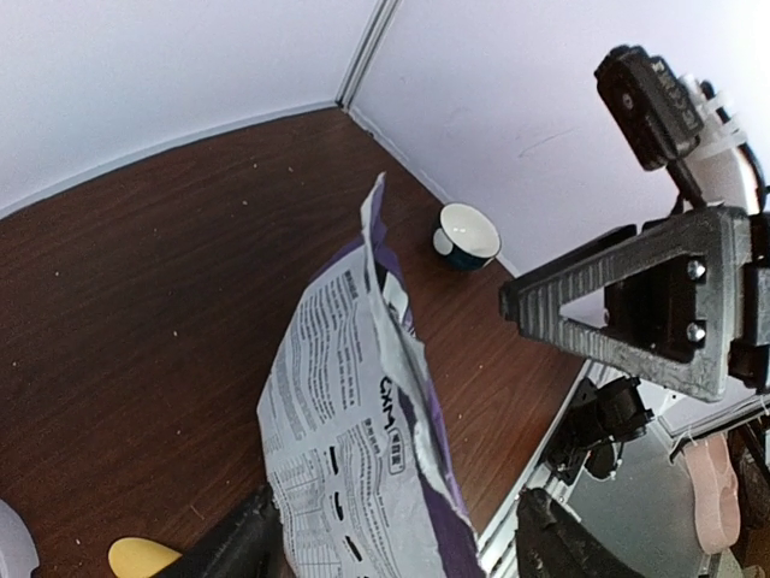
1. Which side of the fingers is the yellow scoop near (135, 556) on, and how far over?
9.5 in to the left.
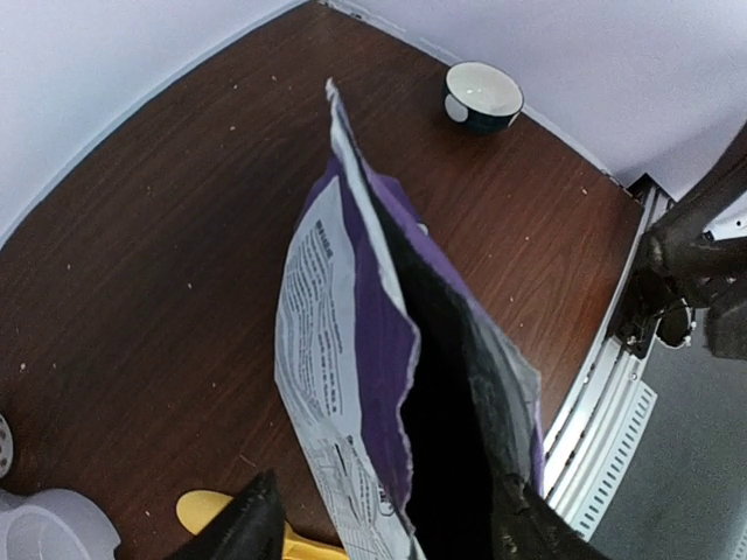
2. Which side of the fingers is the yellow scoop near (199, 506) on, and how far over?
7.3 in to the left.
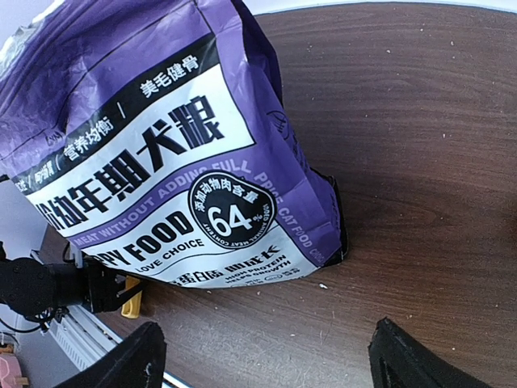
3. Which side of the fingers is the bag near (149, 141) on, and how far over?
2.5 in to the left.
